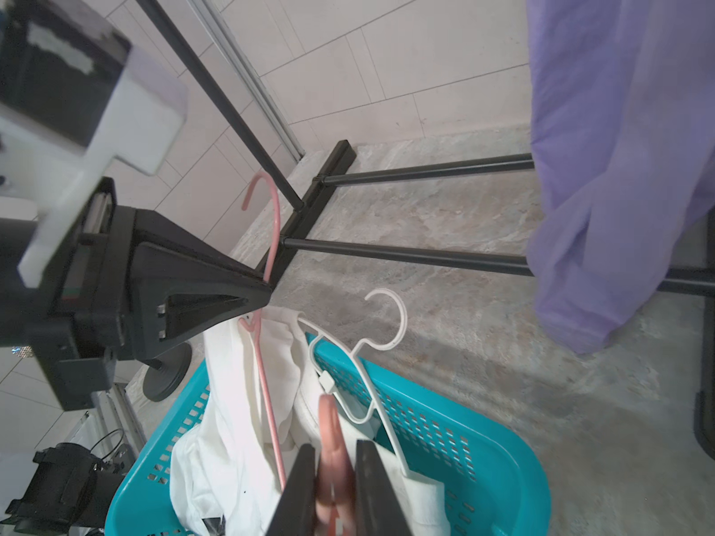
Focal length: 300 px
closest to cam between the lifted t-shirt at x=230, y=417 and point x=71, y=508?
lifted t-shirt at x=230, y=417
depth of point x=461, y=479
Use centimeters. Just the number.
25.9
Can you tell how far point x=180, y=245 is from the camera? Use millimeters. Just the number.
151
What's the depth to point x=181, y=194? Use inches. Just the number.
27.4
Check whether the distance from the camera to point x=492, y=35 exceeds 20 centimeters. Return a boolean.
True
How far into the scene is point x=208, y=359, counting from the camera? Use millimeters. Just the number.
274
